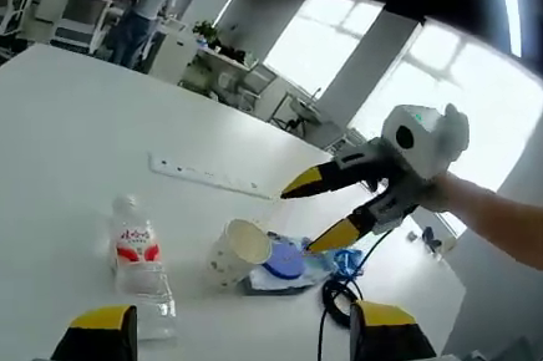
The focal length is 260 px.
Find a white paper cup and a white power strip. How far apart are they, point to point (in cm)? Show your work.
White paper cup: pixel (243, 247), depth ≈ 31.6 cm
White power strip: pixel (160, 163), depth ≈ 48.2 cm
Offset in the image plane ≈ 20.0 cm
Depth offset = 48.2 - 31.6 = 16.6 cm
Distance = sqrt(offset in the image plane^2 + depth offset^2) = sqrt(20.0^2 + 16.6^2) = 26.0 cm
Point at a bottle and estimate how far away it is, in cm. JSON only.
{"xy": [141, 278], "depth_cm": 22.7}
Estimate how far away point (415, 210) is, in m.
2.06
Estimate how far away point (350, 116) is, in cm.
279.3
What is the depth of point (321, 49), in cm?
340.2
